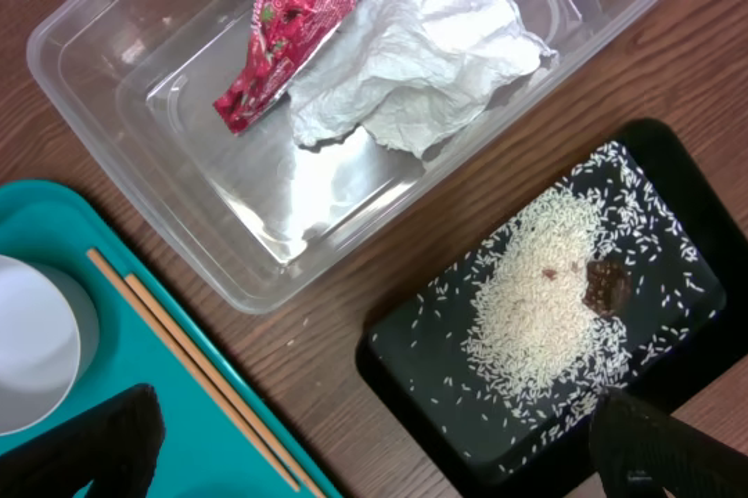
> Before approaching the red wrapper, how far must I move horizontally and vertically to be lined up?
0.054m to the left and 0.083m up
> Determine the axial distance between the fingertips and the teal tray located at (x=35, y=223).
about 0.229m
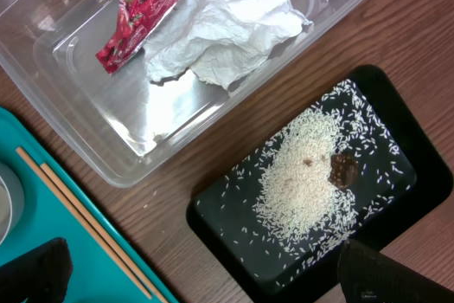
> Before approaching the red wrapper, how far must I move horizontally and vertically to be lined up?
0.076m to the left and 0.067m up
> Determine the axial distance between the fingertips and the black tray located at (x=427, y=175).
about 0.235m
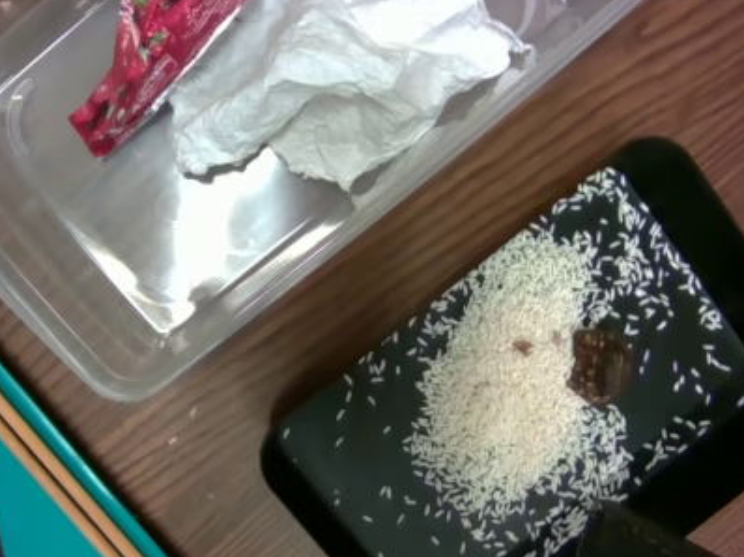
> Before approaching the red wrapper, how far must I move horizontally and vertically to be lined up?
0.054m to the left and 0.083m up
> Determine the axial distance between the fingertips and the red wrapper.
about 0.248m
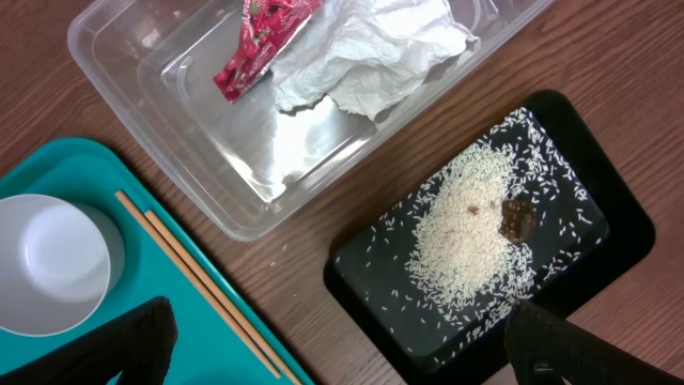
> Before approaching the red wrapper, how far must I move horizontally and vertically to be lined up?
0.055m to the left and 0.083m up
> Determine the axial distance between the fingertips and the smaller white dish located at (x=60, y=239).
about 0.201m
